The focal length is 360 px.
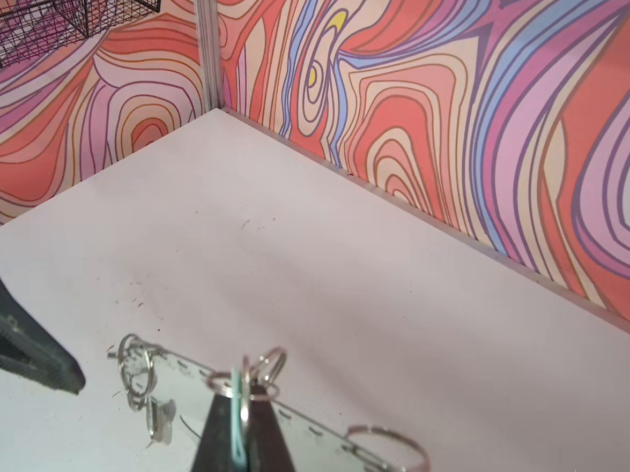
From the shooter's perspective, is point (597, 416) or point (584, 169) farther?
point (584, 169)

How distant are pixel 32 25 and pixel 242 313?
0.517 m

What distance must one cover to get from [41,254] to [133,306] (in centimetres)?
19.6

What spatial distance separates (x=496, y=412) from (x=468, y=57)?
0.402 meters

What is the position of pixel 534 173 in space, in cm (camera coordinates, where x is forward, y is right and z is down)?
(54.9, 28.0, -8.2)

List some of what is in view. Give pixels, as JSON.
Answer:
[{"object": "keyring", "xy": [424, 470]}]

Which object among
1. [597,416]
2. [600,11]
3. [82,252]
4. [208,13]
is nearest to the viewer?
[600,11]

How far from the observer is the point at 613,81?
1.494 feet

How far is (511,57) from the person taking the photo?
1.610ft

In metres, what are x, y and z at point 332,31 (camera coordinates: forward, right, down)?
(0.599, 0.026, -0.321)

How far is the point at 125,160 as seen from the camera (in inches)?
26.13

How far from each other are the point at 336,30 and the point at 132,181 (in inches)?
17.47

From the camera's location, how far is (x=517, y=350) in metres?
0.511

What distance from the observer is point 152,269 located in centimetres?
50.8

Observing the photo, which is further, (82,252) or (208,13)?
(208,13)

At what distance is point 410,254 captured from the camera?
58.8 cm

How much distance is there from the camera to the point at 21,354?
0.120 metres

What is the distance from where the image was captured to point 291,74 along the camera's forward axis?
0.687 metres
